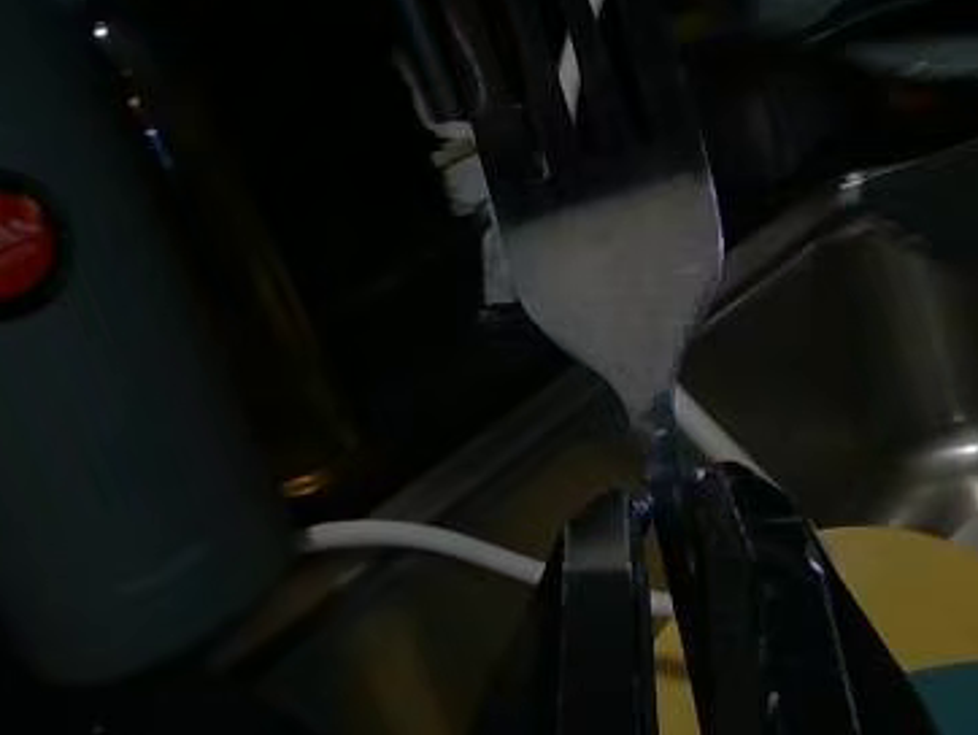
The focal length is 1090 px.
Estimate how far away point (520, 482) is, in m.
0.52
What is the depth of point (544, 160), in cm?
13.0
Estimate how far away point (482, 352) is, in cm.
57.9
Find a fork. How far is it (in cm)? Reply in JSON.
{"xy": [601, 187], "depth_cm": 12.8}
